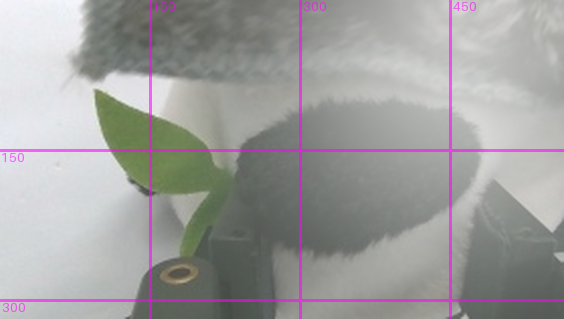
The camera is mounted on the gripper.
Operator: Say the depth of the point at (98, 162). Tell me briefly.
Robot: 7.4 inches or so.
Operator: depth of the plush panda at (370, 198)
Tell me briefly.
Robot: It's roughly 3.6 inches from the lens.
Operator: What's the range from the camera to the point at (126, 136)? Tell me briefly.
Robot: About 3.9 inches from the camera.
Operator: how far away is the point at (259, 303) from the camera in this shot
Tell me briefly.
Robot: Roughly 3.0 inches from the viewpoint.
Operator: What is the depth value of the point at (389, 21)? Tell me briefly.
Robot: 2.8 inches, roughly.
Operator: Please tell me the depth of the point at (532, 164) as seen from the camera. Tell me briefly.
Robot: It's about 3.4 inches away.
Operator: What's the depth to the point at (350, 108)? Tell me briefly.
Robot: Around 3.6 inches.
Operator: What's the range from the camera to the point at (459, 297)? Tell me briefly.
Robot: Roughly 3.4 inches from the viewpoint.
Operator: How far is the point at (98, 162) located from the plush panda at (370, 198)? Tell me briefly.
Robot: I'd say 5.3 inches.
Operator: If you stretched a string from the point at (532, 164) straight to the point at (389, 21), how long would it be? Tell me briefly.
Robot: Around 1.7 inches, point to point.
